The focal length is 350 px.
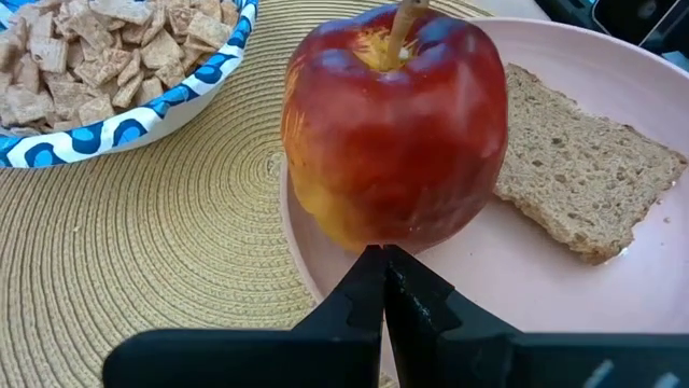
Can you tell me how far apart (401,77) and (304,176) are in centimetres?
4.0

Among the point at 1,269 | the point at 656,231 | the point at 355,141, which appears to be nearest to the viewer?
the point at 355,141

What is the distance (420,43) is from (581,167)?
101 millimetres

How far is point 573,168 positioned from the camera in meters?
0.152

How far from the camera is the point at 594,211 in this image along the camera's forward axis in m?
0.139

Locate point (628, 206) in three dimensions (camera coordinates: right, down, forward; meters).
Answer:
(0.113, 0.004, 0.139)

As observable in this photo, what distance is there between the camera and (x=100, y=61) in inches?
6.98

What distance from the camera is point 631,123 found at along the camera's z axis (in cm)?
16.6

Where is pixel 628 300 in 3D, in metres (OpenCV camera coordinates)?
(0.106, 0.039, 0.130)

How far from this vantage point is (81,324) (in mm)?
153

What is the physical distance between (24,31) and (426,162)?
23.6 centimetres

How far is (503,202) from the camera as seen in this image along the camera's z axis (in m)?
0.158

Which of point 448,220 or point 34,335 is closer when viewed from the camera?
point 448,220

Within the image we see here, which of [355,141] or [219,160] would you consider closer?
[355,141]

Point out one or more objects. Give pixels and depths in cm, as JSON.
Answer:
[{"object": "pink plate", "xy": [603, 302], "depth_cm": 13.1}, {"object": "toast", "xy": [580, 182], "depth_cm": 14.9}, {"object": "apple", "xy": [393, 127], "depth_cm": 9.0}, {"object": "round mat", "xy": [160, 258], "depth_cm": 16.6}]

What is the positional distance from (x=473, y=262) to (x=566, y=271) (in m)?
0.036

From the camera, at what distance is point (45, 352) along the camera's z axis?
14.8 cm

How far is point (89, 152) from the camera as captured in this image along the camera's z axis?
14.9cm
